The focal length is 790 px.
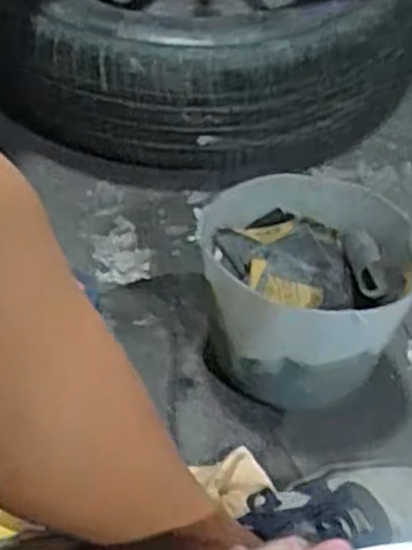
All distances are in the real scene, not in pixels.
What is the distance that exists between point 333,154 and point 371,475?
15.57 inches

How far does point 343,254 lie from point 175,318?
18.0 cm

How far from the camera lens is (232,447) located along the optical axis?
66.0 cm

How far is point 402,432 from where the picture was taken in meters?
0.70

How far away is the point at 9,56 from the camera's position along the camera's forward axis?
2.608 feet

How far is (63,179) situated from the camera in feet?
2.90

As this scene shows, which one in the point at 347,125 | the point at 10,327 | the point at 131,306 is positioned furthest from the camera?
the point at 347,125

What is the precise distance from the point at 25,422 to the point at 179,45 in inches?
19.83

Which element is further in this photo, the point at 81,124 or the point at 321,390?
the point at 81,124

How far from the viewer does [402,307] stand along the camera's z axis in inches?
23.30

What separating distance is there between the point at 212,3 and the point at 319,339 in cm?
57.1

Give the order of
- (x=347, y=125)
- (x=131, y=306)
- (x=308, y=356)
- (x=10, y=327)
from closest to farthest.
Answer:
1. (x=10, y=327)
2. (x=308, y=356)
3. (x=131, y=306)
4. (x=347, y=125)

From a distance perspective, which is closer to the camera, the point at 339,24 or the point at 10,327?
the point at 10,327

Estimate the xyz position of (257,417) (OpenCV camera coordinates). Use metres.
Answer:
(0.045, 0.125, 0.690)

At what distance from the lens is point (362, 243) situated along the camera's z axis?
2.111ft

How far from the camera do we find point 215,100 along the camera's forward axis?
790 millimetres

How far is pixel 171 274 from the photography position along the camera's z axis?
79.9 centimetres

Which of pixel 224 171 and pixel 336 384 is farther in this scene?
pixel 224 171

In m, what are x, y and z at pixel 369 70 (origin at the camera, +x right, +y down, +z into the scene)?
(0.165, -0.203, 0.820)

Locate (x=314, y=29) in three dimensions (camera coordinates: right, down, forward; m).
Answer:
(0.104, -0.230, 0.785)

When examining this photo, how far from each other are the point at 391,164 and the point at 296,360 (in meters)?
0.34

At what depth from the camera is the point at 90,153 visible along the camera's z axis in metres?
0.86

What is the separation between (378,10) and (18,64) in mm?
348
